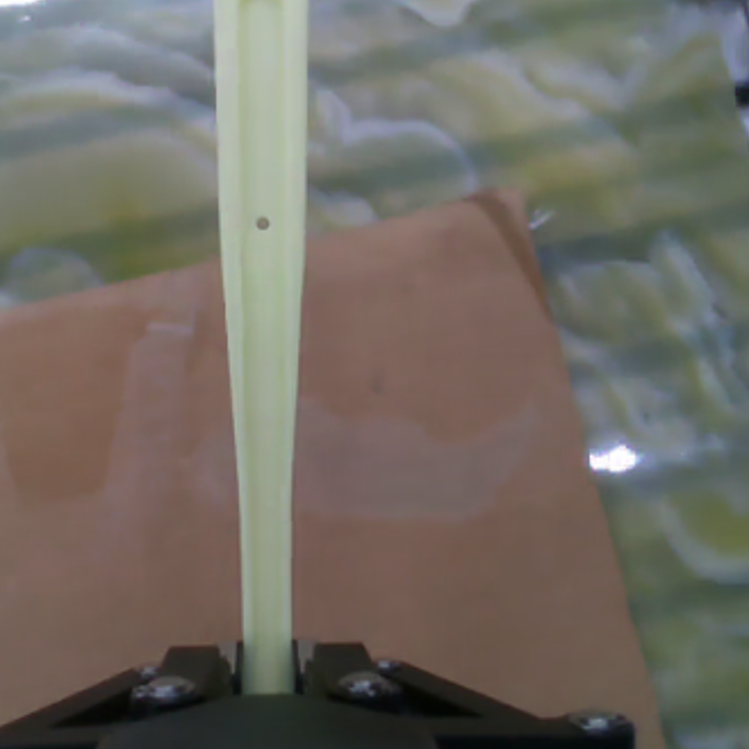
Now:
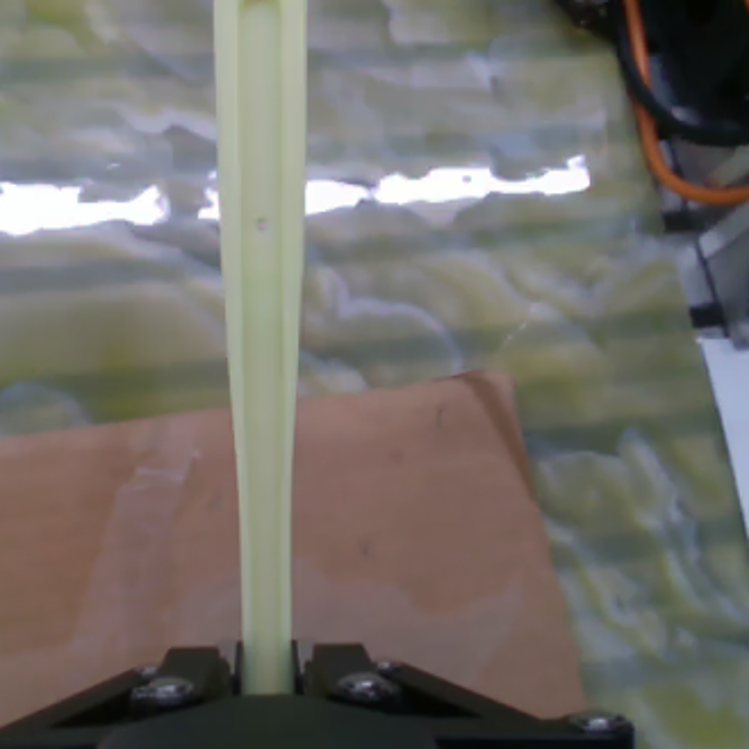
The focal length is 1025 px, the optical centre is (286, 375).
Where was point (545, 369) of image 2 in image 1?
[568, 176]
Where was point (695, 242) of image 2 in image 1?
[744, 5]
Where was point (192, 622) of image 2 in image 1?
[210, 465]
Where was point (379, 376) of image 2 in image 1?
[387, 204]
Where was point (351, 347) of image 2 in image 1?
[357, 175]
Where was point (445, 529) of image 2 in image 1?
[458, 357]
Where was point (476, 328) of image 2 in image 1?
[492, 139]
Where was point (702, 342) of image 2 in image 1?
[748, 124]
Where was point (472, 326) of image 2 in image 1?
[487, 137]
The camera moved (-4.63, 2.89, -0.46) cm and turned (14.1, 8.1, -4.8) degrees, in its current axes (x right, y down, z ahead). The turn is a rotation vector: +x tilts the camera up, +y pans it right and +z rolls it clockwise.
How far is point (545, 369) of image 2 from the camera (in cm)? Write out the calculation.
In image 1: (568, 176)
Lens distortion: small
Without the rotation = (568, 176) rotated by (-14.1, -8.1, 4.8) degrees = (418, 450)
Shift in x = 418 − 545 = -127 px
Pixels from centre = 418 − 286 = 132 px
Depth = (focal length × move right − pixels from centre × move ahead) / shift = (1025 × (-4.63) − 132 × (-0.46)) / (-127) = (-4745.75 − (-60.72)) / (-127) = -4685.03 / (-127) = 36.9 cm
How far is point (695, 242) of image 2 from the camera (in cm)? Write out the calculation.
In image 1: (744, 5)
Lens distortion: small
Without the rotation = (744, 5) rotated by (-14.1, -8.1, 4.8) degrees = (577, 312)
Shift in x = 577 − 695 = -118 px
Pixels from centre = 577 − 286 = 291 px
Depth = (focal length × move right − pixels from centre × move ahead) / shift = (1025 × (-4.63) − 291 × (-0.46)) / (-118) = (-4745.75 − (-133.86)) / (-118) = -4611.89 / (-118) = 39.1 cm
